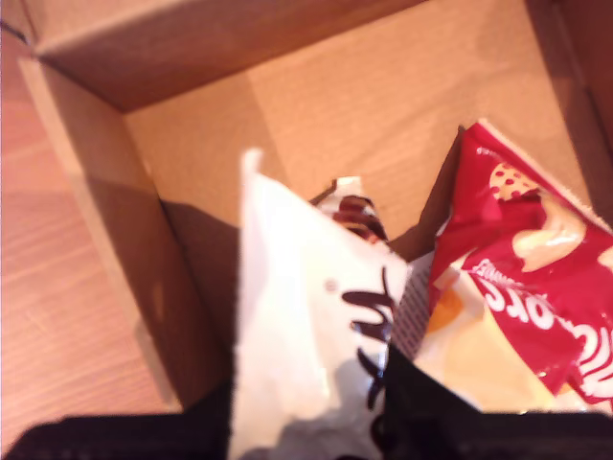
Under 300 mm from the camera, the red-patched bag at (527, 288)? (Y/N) Y
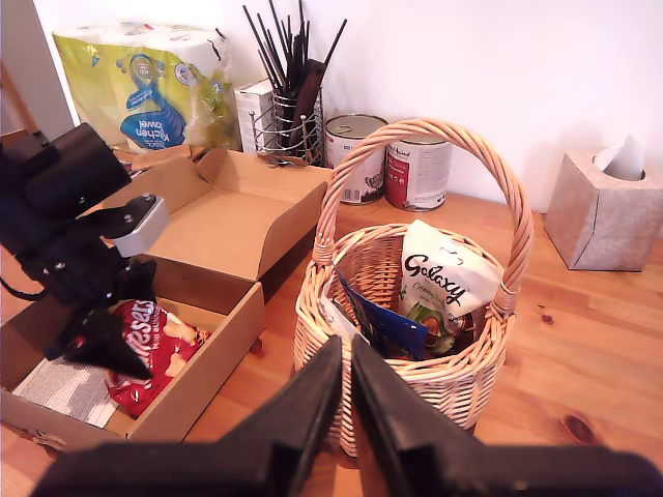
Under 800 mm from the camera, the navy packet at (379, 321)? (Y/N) Y
